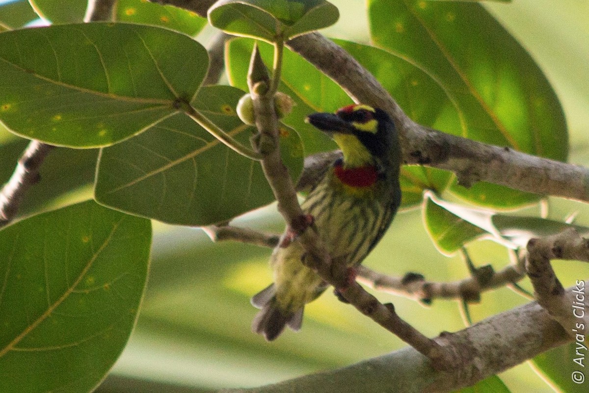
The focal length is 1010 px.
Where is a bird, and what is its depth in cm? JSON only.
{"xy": [334, 210], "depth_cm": 65.6}
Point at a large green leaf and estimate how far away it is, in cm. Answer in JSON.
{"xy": [335, 98], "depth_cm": 62.1}
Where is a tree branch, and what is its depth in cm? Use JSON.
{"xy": [389, 281], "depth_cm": 64.3}
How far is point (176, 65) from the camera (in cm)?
42.3
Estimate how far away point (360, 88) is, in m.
0.522
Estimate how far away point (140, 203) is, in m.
0.463
